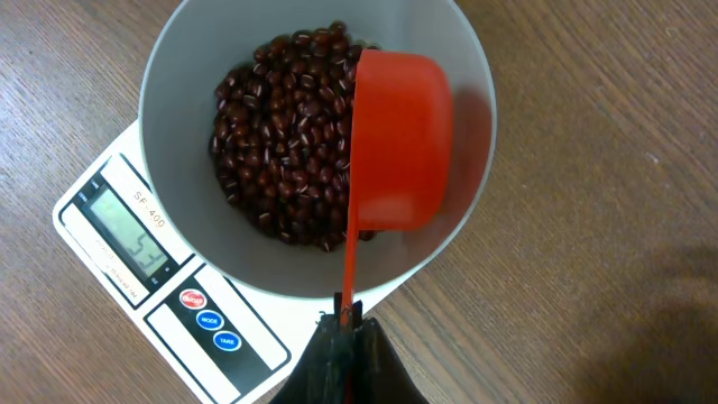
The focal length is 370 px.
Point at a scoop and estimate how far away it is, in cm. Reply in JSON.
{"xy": [402, 124], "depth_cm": 10.6}
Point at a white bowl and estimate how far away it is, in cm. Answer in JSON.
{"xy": [215, 29], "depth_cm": 13.2}
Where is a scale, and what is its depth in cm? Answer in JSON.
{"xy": [230, 331], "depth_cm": 19.1}
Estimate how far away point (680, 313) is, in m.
0.201
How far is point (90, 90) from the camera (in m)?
0.211
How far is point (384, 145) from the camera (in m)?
0.105
